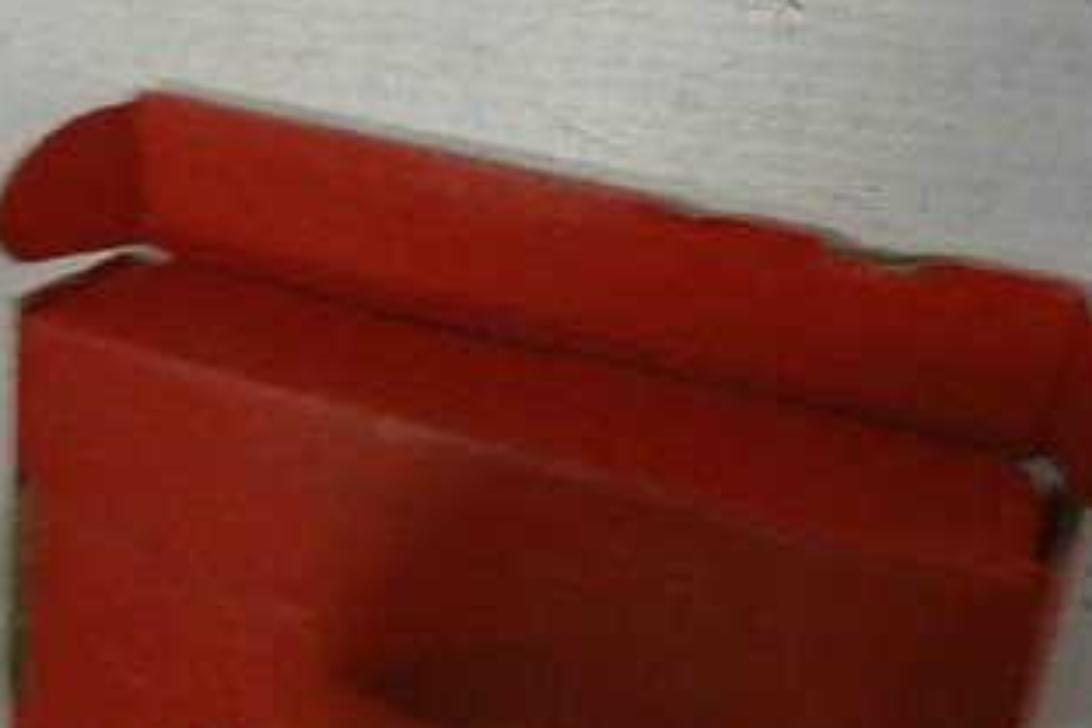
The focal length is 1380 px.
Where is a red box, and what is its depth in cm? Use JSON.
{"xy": [593, 537], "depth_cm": 14.1}
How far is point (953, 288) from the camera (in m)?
0.150
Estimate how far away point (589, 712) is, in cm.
14.6
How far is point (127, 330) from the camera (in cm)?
15.7
